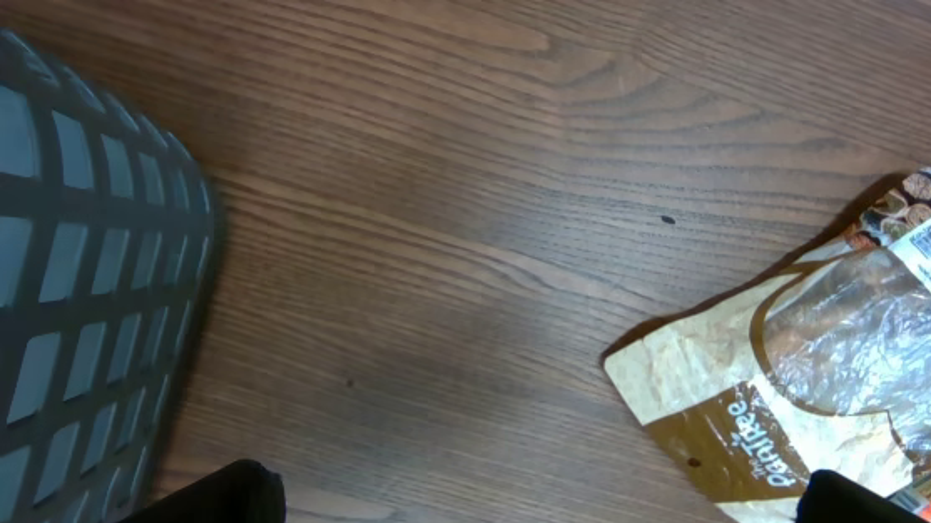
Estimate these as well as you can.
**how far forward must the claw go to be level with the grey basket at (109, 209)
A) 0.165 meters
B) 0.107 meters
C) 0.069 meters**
B

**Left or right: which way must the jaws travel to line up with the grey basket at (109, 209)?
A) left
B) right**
A

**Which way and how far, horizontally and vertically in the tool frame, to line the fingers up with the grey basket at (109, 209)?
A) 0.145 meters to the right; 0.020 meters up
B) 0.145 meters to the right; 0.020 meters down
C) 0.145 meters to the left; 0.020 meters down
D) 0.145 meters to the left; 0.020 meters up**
D

